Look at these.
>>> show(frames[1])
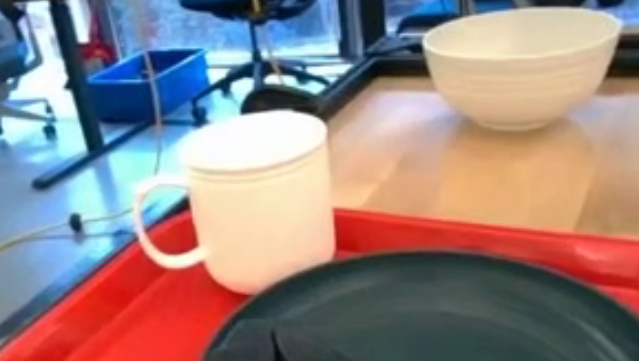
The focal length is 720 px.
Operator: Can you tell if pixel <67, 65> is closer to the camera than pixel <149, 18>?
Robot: Yes
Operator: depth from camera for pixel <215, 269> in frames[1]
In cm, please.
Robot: Along the camera's viewing axis, pixel <215, 269> in frames[1] is 42.7 centimetres out.
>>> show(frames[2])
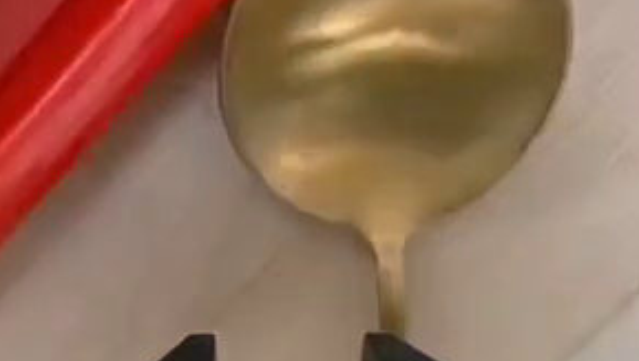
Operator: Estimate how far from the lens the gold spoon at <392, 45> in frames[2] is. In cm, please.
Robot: The estimated depth of the gold spoon at <392, 45> in frames[2] from the camera is 10.8 centimetres.
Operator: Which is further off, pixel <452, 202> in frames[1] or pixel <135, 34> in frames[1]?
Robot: Between pixel <452, 202> in frames[1] and pixel <135, 34> in frames[1], the greater distance from the camera belongs to pixel <135, 34> in frames[1].
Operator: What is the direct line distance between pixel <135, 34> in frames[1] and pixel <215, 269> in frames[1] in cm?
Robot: Straight-line distance, pixel <135, 34> in frames[1] to pixel <215, 269> in frames[1]: 354.6 centimetres.
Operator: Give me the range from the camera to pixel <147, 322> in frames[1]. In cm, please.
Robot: The photo places pixel <147, 322> in frames[1] at a depth of 42.3 centimetres.
